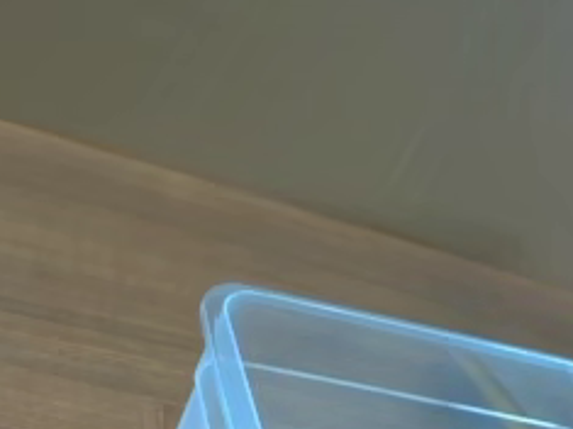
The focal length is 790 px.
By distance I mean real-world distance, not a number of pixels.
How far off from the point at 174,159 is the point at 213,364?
1.221 feet

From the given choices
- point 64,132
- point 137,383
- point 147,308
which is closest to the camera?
point 137,383

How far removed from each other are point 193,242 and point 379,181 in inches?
7.43

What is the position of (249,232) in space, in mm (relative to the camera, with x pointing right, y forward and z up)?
(-28, 582, -14)

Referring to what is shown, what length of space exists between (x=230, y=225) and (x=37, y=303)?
0.204 meters

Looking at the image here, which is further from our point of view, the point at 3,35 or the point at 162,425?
the point at 3,35

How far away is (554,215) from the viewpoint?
2.313ft

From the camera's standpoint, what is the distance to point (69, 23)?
54.8 centimetres

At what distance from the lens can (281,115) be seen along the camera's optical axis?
61.4 centimetres

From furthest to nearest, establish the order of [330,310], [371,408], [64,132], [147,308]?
[64,132]
[147,308]
[371,408]
[330,310]

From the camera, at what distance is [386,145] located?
644 mm

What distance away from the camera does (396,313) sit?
0.567 m

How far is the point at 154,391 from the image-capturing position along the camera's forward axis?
0.382 meters

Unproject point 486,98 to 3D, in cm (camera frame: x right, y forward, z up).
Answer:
(14.7, 63.8, 8.7)

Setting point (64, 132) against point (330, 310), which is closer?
point (330, 310)

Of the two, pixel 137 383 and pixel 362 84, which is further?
pixel 362 84

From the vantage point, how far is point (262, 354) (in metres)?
0.318

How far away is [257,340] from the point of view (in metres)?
0.313

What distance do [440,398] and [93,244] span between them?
22.8 centimetres

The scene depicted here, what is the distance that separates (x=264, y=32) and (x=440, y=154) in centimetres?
17.6

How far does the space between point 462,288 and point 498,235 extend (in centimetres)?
8.0

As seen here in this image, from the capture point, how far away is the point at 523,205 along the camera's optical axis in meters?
0.694

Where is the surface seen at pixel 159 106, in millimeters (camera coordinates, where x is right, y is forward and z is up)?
(-95, 592, 81)
